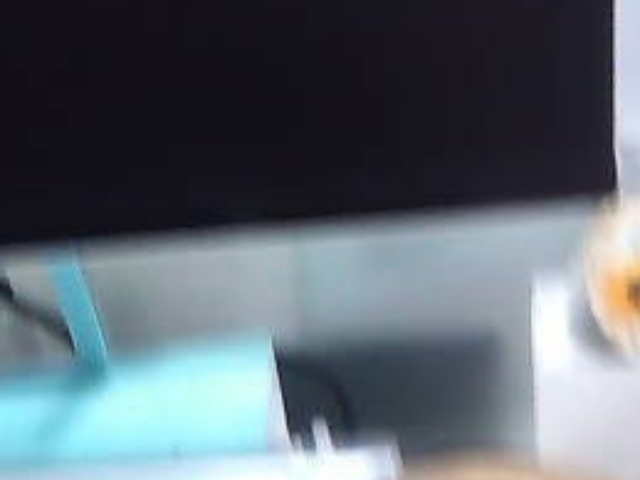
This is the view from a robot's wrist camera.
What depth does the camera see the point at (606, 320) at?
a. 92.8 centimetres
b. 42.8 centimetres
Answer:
b
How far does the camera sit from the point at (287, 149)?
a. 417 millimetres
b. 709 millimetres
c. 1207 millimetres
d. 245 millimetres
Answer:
a
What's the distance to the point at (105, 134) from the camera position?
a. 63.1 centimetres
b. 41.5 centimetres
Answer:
b
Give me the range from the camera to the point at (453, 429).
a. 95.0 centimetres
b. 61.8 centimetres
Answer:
b
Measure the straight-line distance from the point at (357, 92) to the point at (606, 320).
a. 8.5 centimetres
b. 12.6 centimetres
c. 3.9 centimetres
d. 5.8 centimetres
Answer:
b
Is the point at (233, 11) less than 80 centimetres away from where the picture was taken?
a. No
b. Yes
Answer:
b
